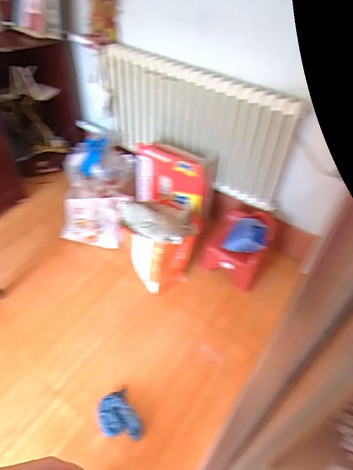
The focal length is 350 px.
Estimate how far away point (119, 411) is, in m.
1.248
